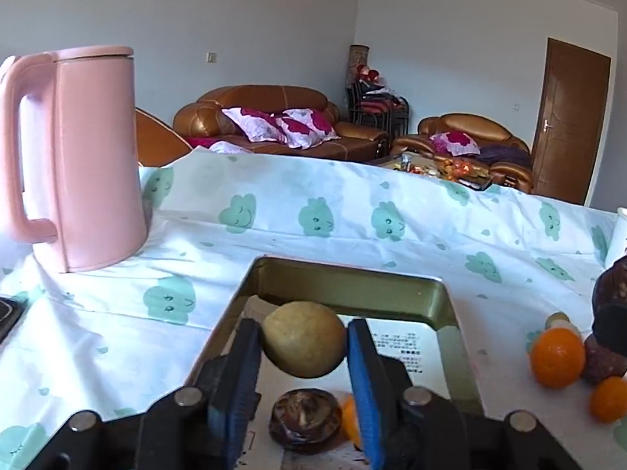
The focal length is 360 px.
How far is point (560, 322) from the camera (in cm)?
23.8
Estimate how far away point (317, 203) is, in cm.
44.8
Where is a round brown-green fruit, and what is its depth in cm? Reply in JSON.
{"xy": [305, 336], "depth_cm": 10.9}
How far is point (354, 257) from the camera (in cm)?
37.8
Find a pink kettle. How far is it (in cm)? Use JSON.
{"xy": [63, 109], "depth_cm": 24.0}
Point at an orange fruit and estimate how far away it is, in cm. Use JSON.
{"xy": [559, 354], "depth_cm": 19.4}
